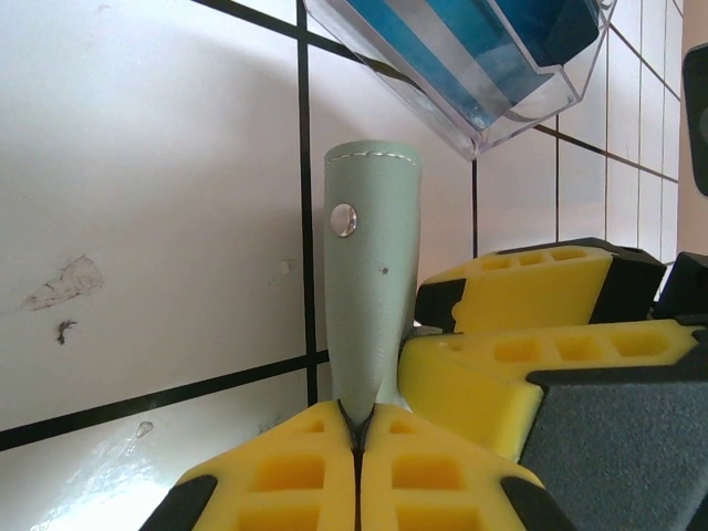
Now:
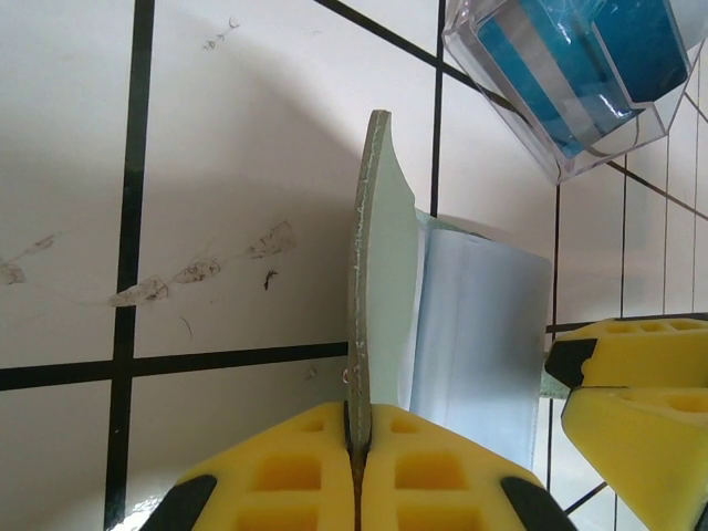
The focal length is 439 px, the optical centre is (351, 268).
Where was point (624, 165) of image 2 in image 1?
[555, 127]
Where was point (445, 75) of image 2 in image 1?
[311, 47]
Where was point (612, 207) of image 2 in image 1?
[542, 175]
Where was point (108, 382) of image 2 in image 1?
out of view
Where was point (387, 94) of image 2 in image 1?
[226, 79]
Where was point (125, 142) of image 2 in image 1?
out of view
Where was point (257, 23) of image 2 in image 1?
out of view
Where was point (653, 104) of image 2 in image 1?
[562, 68]
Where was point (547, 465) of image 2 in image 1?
hidden
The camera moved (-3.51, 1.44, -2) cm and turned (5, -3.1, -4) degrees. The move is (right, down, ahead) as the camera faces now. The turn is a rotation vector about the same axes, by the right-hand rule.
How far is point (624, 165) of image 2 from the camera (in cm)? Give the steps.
Same point in image 1: (555, 127)
Lens distortion: small
Without the rotation = (555, 127) rotated by (-5, 3.1, 4) degrees = (588, 180)
Shift in x = 588 - 624 = -36 px
Pixels from centre = 588 - 351 = 237 px
Depth = (focal length * move right - pixels from centre * move ahead) / shift = (439 * (-3.51) - 237 * (-2)) / (-36) = (-1540.89 - (-474)) / (-36) = -1066.89 / (-36) = 29.6 cm
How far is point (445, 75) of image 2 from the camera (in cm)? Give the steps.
Same point in image 1: (311, 47)
Lens distortion: small
Without the rotation = (311, 47) rotated by (-5, 3.1, 4) degrees = (349, 92)
Shift in x = 349 - 445 = -96 px
Pixels from centre = 349 - 351 = -2 px
Depth = (focal length * move right - pixels from centre * move ahead) / shift = (439 * (-3.51) - (-2) * (-2)) / (-96) = (-1540.89 - 4) / (-96) = -1544.89 / (-96) = 16.1 cm
